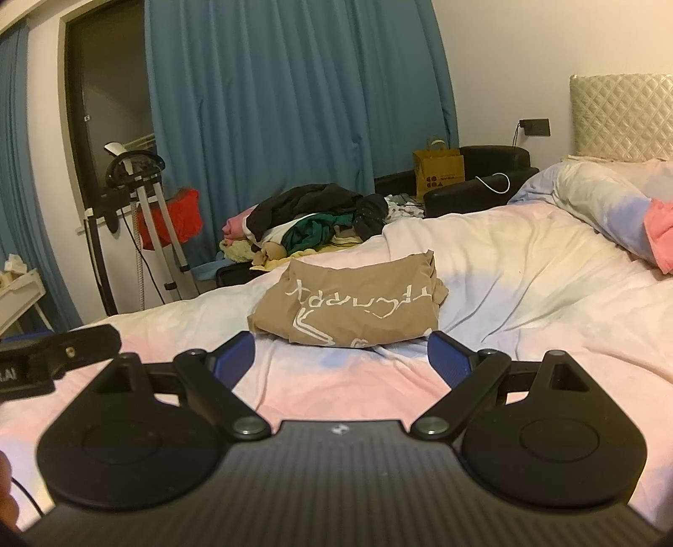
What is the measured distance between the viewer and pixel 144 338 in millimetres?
498

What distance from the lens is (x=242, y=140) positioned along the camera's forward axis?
1.470 meters

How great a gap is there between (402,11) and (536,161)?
1.217 metres

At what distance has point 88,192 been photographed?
4.591 ft

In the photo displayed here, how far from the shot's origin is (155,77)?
3.816 feet

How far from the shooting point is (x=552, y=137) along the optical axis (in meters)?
1.160

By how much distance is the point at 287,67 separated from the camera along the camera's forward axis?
1395 mm

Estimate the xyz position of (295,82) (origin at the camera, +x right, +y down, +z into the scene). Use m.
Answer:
(-0.246, -0.957, 1.448)

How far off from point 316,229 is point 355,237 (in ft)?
0.543

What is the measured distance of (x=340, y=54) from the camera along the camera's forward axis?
143.6 centimetres

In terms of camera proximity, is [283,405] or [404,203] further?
[404,203]

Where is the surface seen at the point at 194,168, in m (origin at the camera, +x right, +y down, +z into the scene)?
(-0.741, -0.476, 1.400)

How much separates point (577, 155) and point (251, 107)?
1.568 metres

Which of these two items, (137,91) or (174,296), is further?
(137,91)

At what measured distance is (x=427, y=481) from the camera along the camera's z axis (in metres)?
0.042

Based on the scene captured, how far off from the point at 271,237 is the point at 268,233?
0.074ft

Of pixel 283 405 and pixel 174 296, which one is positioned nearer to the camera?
pixel 283 405

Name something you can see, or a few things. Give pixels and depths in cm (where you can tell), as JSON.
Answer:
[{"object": "bed", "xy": [526, 269], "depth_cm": 49.9}, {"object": "folded tan shirt", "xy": [349, 307]}]
